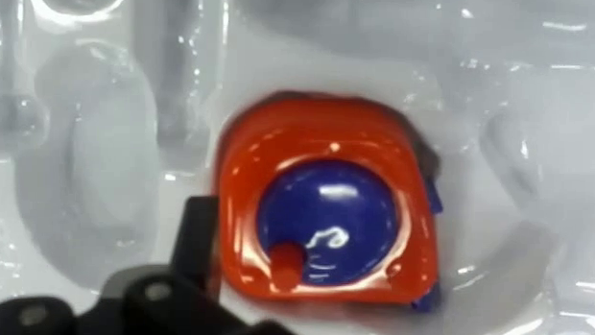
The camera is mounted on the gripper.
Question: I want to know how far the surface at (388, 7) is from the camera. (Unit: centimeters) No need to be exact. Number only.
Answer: 18

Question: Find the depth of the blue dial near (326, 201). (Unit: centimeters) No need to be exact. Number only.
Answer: 17

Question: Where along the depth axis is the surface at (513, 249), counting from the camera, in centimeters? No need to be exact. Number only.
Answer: 19

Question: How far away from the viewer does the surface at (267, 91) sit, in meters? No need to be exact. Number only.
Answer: 0.18

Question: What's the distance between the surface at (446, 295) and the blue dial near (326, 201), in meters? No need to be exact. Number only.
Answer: 0.05

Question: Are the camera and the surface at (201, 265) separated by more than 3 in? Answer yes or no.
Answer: yes

